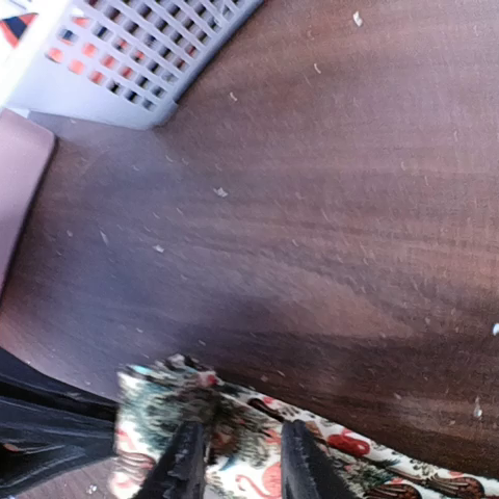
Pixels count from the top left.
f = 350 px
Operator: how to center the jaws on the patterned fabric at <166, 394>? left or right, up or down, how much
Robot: 2 cm to the left, 1 cm up
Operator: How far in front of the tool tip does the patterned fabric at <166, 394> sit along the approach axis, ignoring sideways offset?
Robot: 1 cm
